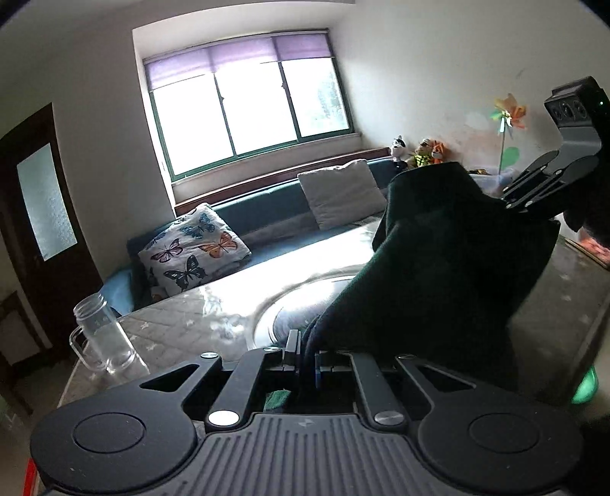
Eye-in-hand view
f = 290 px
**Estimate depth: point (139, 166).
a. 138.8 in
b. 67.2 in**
b.

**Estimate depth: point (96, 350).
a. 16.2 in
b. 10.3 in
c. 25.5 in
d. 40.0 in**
a.

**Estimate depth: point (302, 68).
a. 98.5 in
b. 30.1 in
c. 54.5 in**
a.

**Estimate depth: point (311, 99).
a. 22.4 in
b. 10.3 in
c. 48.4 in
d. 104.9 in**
d.

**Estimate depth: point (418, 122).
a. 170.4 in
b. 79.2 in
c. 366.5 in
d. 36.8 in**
b.

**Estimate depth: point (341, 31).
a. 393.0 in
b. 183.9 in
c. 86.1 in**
c.

